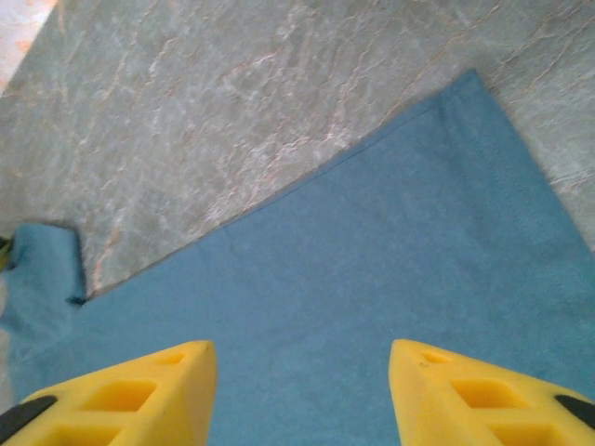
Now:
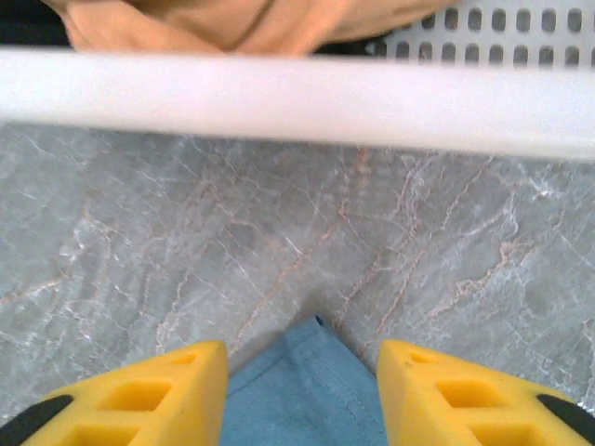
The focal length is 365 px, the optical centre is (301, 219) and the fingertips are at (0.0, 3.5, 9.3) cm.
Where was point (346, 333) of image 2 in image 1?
[495, 93]
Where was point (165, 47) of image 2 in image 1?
out of view
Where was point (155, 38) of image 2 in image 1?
out of view
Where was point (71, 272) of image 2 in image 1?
[283, 47]
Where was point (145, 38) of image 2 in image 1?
out of view
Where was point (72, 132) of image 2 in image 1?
out of view
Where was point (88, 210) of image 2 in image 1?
out of view
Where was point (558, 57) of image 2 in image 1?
out of view
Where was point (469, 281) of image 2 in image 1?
out of view
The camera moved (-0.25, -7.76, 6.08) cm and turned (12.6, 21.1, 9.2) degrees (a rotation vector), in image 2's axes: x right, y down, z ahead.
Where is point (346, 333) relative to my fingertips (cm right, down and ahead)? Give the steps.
Match in image 1: (495, 93)
Lens distortion: small
With the camera's turn undone = (495, 93) rotated by (-12.6, -21.1, -9.2) degrees = (327, 171)
Shift in y = 171 - 333 = -162 px
Pixels from centre = 171 - 219 = -48 px
Depth = (focal length × move down - pixels from centre × move ahead) / shift = (365 × (-7.76) - (-48) × 6.08) / (-162) = (-2832.4 - (-291.84)) / (-162) = -2540.56 / (-162) = 15.7 cm
Right of the camera = (x - centre x) × depth / focal length = (346 - 301) × 15.7 / 365 = 1.9 cm
Down from the camera = (y - centre y) × depth / focal length = (333 - 219) × 15.7 / 365 = 4.9 cm
From the fingertips = (right, down, depth) - fingertips = (1.9, 4.9, 15.7) - (0.0, 3.5, 9.3) = (1.9, 1.4, 6.4) cm
Between the fingers? no
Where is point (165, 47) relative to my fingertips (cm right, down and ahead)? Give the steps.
Match in image 1: out of view, so can't triangulate
Estimated depth ≈ 10.0 cm
Right of the camera = (x - centre x) × depth / focal length = (165 - 301) × 10.0 / 365 = -3.7 cm
Down from the camera = (y - centre y) × depth / focal length = (47 - 219) × 10.0 / 365 = -4.7 cm
From the fingertips = (right, down, depth) - fingertips = (-3.7, -4.7, 10.0) - (0.0, 3.5, 9.3) = (-3.7, -8.2, 0.7) cm
Between the fingers? no
